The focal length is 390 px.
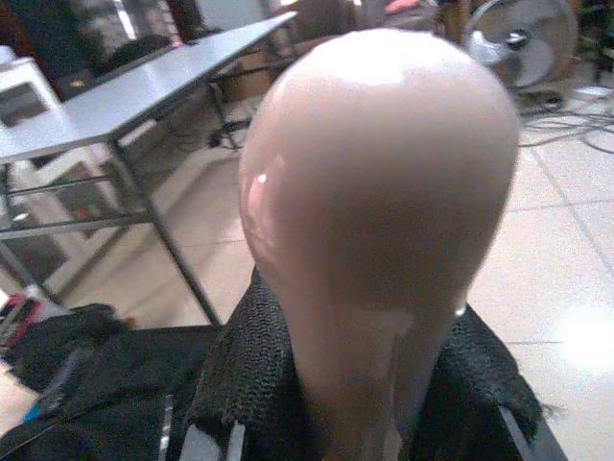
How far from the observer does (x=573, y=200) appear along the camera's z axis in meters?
1.189

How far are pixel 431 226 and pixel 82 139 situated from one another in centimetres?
86.7

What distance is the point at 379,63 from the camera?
0.053 metres

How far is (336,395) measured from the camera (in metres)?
0.056

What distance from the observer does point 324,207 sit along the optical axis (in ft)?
0.171

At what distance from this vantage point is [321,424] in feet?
0.199

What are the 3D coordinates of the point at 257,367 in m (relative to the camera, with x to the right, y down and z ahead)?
(-0.008, 0.020, 0.057)

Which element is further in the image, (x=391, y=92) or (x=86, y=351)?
(x=86, y=351)

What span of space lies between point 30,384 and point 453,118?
3.857 feet

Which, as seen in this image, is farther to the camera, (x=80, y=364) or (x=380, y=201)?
(x=80, y=364)

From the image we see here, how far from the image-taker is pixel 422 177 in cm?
5.0

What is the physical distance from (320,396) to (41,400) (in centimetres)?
98.0

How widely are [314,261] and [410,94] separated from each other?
26 mm

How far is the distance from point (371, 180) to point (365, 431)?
0.123 feet

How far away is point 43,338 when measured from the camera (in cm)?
90.8

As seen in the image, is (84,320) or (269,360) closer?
(269,360)

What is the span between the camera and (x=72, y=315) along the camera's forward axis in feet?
3.087

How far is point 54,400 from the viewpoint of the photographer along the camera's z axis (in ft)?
2.631

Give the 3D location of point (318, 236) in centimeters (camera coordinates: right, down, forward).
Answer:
(0.1, 0.1, 5.4)

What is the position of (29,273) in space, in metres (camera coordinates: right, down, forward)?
(-0.837, 0.119, 1.165)

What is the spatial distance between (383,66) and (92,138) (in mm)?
844
